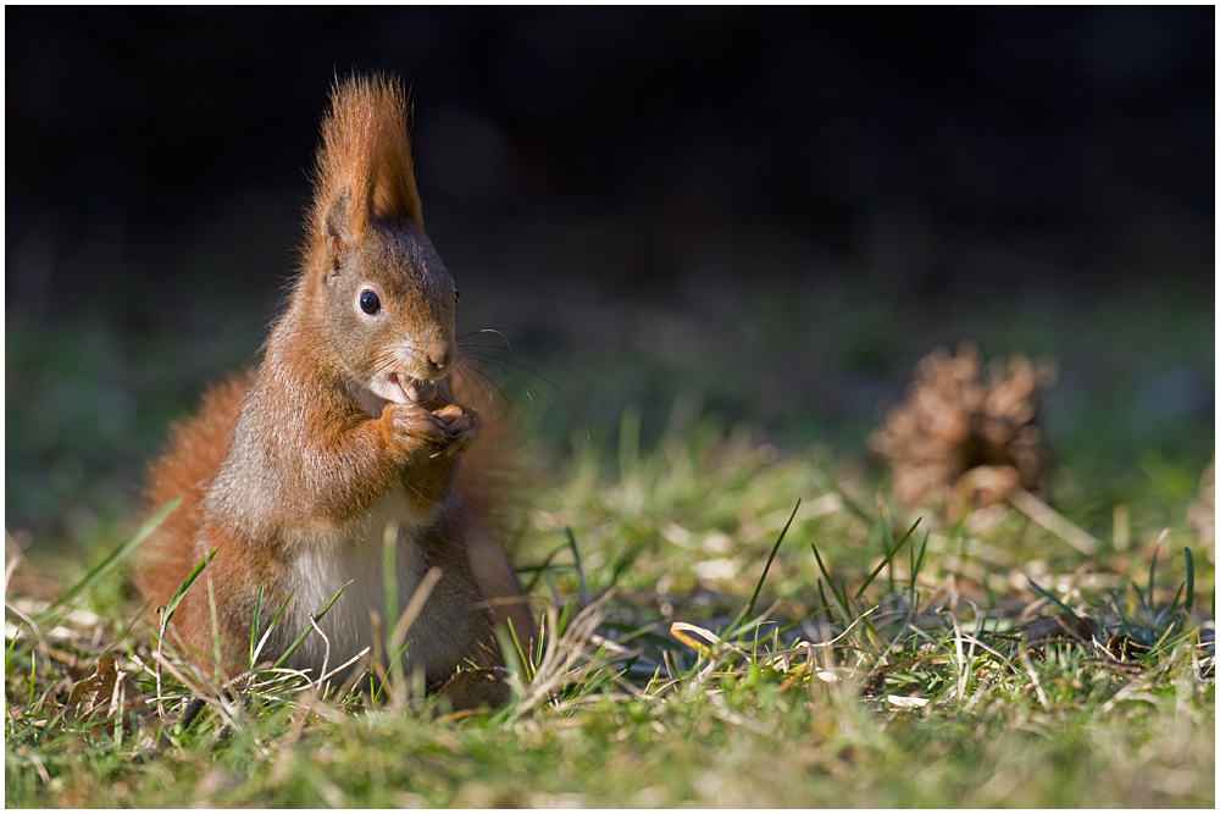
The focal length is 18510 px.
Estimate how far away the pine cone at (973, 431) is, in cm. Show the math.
Edges: (868, 441), (1046, 441)
Physical size ≈ 6.9 cm
Apparent size = 1046 - 868 = 178 px
Depth = focal length * physical size / apparent size = 18510 * 6.9 / 178 = 717.5 cm
